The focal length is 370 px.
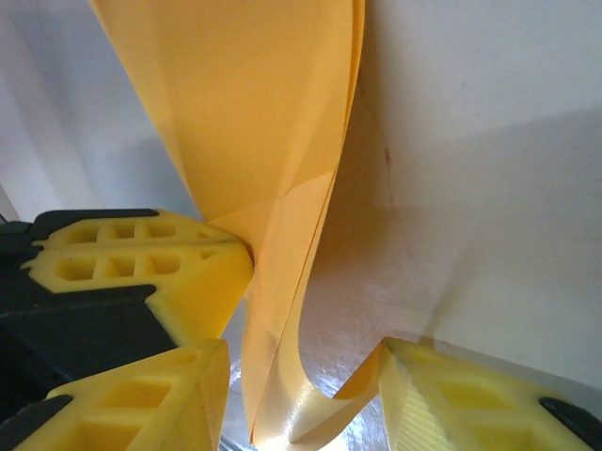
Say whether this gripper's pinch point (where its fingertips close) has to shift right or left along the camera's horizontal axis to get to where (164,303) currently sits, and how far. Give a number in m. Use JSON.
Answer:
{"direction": "left", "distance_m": 0.039}

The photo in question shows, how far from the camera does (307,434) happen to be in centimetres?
12.3

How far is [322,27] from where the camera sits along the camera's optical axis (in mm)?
75

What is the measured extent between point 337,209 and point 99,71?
0.13m

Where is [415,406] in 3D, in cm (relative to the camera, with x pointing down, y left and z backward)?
(3.3, -2.1, -6.7)

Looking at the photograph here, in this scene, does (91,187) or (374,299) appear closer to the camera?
(374,299)

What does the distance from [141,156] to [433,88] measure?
0.14 metres

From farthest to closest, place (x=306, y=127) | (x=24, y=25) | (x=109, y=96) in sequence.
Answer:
(x=24, y=25) > (x=109, y=96) > (x=306, y=127)

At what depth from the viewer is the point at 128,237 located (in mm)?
131

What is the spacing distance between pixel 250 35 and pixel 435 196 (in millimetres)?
59

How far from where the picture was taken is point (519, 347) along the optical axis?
0.08 m

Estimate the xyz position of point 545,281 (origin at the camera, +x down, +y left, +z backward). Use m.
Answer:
(0.010, -0.045, -0.067)

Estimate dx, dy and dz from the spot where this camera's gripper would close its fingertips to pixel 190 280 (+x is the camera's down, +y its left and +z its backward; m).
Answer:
(-0.017, 0.034, -0.015)

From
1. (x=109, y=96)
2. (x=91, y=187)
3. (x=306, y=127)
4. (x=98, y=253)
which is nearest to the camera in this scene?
(x=306, y=127)

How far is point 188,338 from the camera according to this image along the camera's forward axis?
0.11 metres

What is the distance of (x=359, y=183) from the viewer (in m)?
0.09

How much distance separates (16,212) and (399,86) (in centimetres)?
69.0

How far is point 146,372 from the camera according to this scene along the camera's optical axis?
0.07 meters

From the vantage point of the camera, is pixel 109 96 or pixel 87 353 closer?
pixel 87 353

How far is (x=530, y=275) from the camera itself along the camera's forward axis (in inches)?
2.69

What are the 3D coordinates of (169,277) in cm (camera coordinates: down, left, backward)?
(1.5, 3.8, -10.9)

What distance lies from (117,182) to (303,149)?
0.477 feet

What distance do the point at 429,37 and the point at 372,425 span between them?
0.388ft

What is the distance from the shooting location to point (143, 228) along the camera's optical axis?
128mm

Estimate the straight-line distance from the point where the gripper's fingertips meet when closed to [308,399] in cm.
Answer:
2.9

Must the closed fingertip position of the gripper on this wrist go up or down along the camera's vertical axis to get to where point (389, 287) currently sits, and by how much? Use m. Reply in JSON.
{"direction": "up", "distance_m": 0.018}

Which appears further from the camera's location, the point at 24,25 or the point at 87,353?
the point at 24,25
